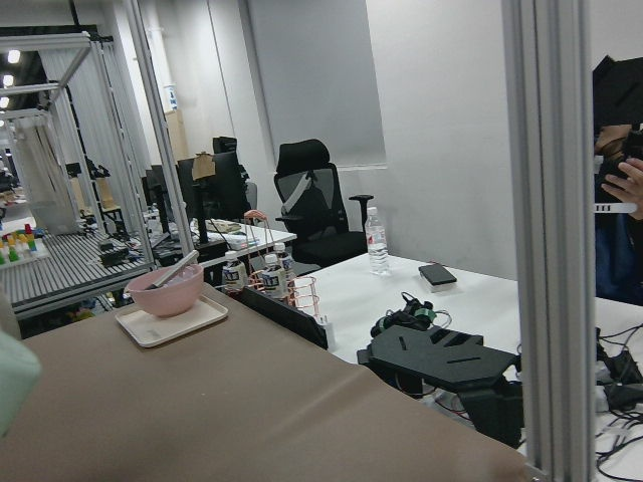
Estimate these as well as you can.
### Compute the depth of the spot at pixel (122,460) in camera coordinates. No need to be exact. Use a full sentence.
Relative to the camera, the spot at pixel (122,460) sits at a depth of 27 inches.

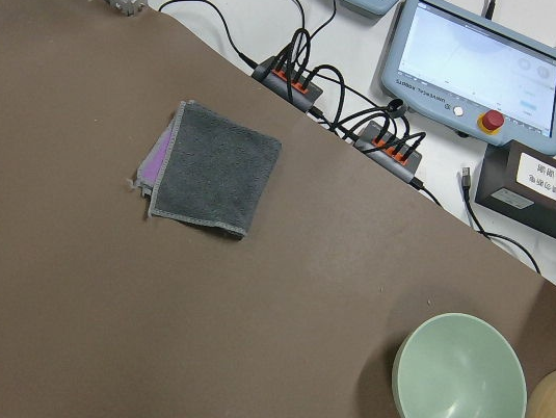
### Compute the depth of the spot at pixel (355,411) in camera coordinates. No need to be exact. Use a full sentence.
Relative to the camera, the spot at pixel (355,411) sits at a depth of 19 inches.

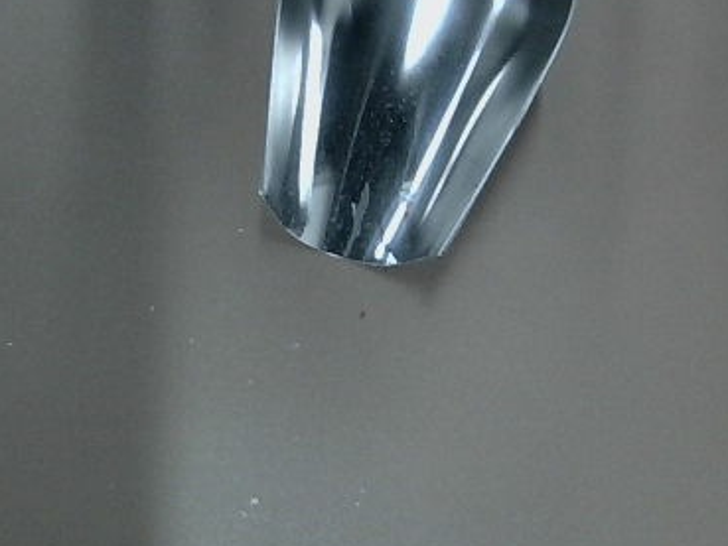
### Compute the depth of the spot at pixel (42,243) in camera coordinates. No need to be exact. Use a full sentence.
Relative to the camera, the spot at pixel (42,243) sits at a depth of 13 inches.

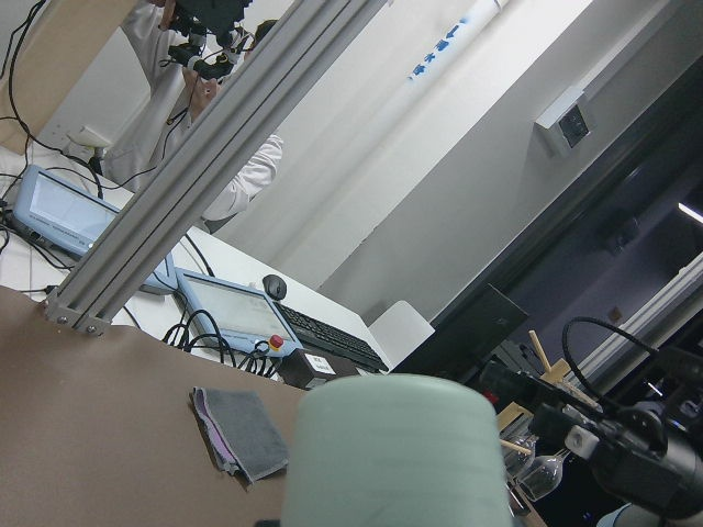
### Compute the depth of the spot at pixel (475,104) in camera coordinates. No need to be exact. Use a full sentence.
Relative to the camera, the spot at pixel (475,104) sits at a depth of 95 inches.

